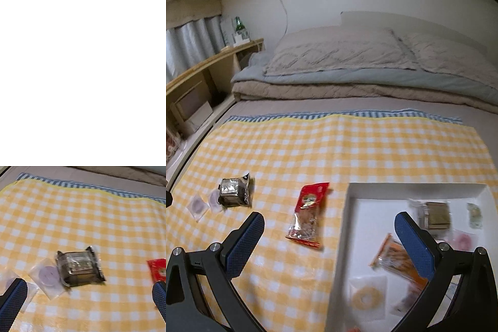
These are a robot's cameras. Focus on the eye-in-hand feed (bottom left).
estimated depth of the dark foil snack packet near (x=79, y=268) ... 28.9 cm
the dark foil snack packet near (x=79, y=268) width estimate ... 8.2 cm
